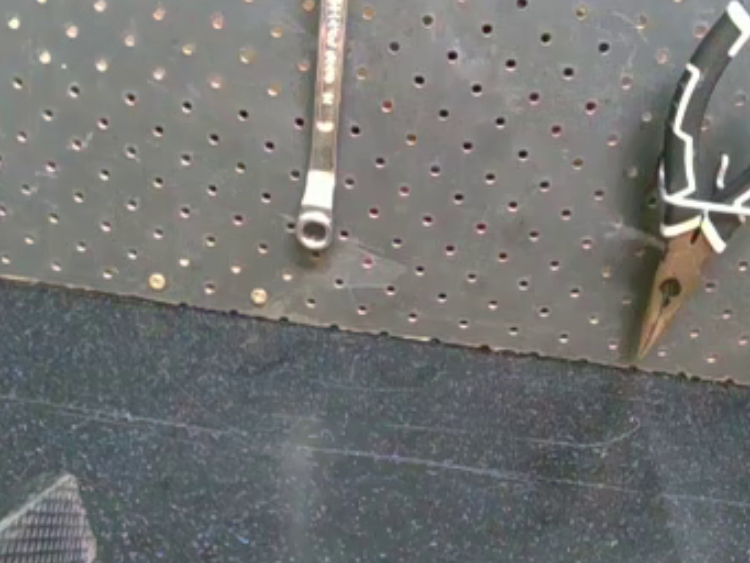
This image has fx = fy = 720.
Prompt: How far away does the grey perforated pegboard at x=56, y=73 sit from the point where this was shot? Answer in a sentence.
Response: I'd say 12.8in.

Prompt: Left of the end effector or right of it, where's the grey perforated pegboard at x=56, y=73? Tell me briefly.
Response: My answer: left.

